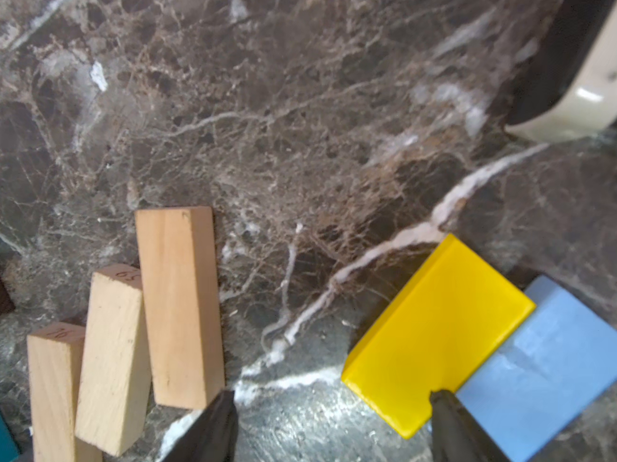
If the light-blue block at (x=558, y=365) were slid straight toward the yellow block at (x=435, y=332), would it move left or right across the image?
left
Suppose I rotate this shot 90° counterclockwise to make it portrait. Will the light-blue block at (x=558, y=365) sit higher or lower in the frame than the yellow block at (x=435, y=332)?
higher
